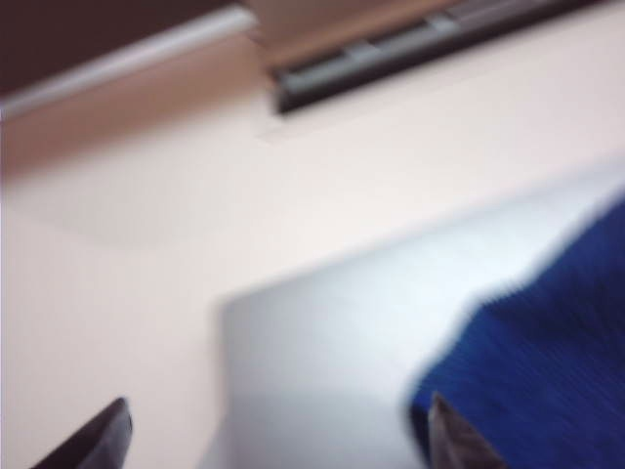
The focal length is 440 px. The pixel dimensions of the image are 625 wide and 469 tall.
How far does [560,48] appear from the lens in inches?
11.23

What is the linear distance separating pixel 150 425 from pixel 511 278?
0.191 metres

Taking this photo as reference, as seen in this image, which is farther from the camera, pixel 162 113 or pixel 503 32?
pixel 162 113

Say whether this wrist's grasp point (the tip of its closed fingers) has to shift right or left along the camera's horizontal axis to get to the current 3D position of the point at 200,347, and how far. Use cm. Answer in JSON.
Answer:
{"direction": "left", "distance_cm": 5.7}

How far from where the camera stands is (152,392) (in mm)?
239

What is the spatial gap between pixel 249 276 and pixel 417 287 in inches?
4.10

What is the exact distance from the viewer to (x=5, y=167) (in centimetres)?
39.9

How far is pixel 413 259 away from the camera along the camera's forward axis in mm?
210

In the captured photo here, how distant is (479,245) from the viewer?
0.670 feet

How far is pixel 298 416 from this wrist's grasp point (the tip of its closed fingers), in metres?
0.101

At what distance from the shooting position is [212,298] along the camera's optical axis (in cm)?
26.0

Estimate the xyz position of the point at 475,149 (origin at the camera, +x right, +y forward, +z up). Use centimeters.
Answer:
(9.1, 26.1, 5.0)

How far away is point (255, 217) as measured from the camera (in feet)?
0.930

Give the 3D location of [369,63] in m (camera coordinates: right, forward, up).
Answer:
(0.036, 0.333, 0.129)

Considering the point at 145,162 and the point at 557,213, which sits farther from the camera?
the point at 145,162

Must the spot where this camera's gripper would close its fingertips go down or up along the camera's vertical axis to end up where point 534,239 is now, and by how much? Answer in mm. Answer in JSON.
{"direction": "up", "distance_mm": 36}

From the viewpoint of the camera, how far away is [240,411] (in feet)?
0.645

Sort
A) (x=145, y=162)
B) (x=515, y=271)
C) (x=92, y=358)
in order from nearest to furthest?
(x=515, y=271) → (x=92, y=358) → (x=145, y=162)

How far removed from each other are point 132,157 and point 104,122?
0.221 ft

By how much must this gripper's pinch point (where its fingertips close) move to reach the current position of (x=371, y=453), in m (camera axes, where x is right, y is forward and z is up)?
(0.029, 0.078, -0.047)

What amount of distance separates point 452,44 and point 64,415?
341mm

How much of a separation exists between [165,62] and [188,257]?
0.754 ft

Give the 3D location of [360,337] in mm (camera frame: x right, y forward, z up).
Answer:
(18, 198, -45)

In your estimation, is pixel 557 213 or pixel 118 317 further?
pixel 118 317

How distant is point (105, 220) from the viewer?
0.323 meters

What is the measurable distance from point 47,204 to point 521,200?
0.342 metres

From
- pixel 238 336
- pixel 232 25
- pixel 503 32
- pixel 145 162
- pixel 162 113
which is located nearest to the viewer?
pixel 238 336
